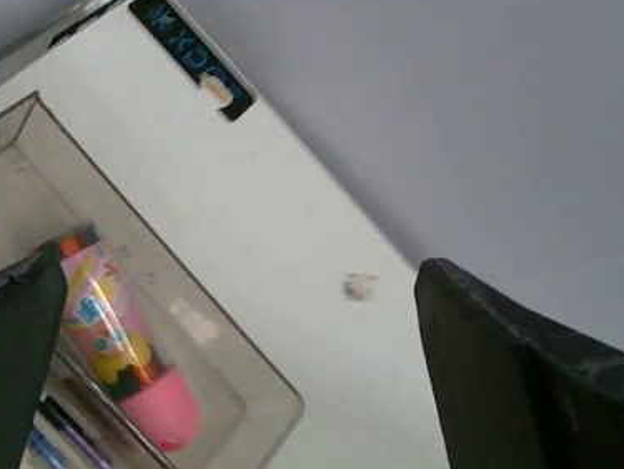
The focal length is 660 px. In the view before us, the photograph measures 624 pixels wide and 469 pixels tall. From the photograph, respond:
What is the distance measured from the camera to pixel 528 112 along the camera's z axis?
1.276 feet

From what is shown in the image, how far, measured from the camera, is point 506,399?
0.100 m

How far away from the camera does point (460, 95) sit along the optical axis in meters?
0.404

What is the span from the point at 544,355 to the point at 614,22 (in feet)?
0.957

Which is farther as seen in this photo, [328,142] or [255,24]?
[328,142]

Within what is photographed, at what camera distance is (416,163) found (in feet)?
1.517

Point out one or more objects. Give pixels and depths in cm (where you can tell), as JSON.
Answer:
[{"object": "clear tray", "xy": [242, 375]}, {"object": "pink tube", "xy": [115, 341], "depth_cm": 33.6}]

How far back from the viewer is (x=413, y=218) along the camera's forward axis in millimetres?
504

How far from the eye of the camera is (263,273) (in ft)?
1.474

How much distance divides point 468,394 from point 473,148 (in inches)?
13.06

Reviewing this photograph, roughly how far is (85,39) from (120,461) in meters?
0.265

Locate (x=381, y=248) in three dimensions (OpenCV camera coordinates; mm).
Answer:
(54, 10, 516)

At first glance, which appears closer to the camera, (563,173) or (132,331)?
(132,331)

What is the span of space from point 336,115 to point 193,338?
0.188 m

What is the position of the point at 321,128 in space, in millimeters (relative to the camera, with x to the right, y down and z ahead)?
(7, -79, 487)

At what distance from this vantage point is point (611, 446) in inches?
2.79

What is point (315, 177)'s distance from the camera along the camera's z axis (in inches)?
19.52

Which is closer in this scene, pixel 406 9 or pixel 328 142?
pixel 406 9
